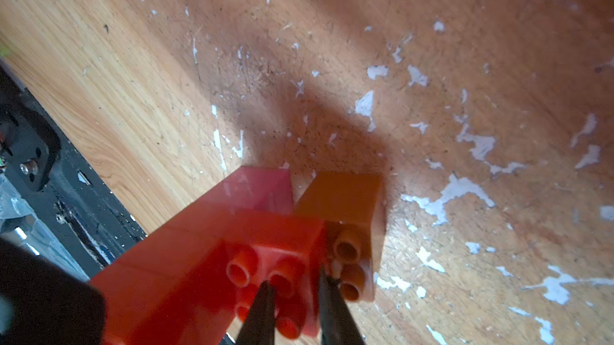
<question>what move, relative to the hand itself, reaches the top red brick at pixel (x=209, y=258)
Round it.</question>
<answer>left by 0.03 meters, then up by 0.01 meters, then forward by 0.01 meters</answer>
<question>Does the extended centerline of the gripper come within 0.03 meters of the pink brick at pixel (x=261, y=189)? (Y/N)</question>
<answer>Y</answer>
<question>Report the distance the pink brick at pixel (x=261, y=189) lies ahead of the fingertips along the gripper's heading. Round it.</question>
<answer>0.05 meters</answer>
